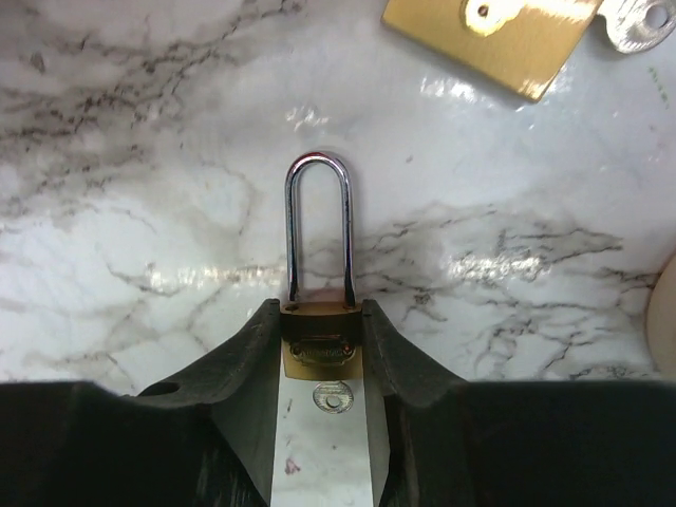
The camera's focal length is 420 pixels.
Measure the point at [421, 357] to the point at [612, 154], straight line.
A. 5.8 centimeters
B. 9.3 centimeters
B

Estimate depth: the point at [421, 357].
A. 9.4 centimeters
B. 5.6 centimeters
A

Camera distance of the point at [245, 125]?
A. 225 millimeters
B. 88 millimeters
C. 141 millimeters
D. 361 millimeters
C

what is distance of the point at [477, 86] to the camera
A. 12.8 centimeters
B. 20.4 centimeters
A

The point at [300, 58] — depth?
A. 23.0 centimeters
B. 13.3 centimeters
B

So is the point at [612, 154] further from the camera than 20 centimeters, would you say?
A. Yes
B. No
B

